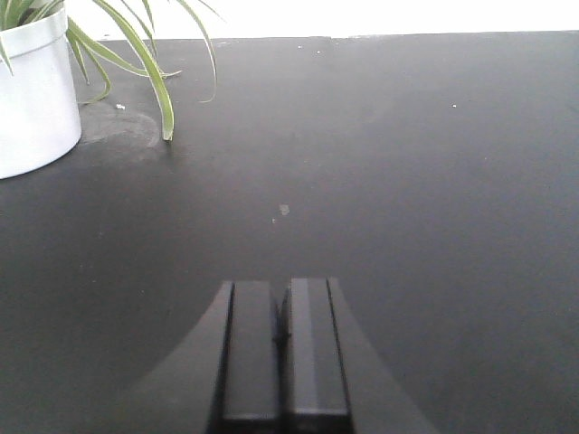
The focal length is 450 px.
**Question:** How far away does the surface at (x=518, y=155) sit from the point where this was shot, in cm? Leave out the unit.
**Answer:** 41.7

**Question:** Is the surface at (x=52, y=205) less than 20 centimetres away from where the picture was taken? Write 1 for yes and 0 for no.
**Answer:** 0

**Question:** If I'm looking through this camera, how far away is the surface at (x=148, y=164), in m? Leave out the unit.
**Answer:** 0.425

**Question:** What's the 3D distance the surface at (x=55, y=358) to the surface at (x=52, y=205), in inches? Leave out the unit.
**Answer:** 6.3

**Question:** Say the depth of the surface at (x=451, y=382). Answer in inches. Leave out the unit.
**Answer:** 9.3

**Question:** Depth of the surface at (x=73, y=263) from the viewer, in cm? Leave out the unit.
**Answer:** 31.9

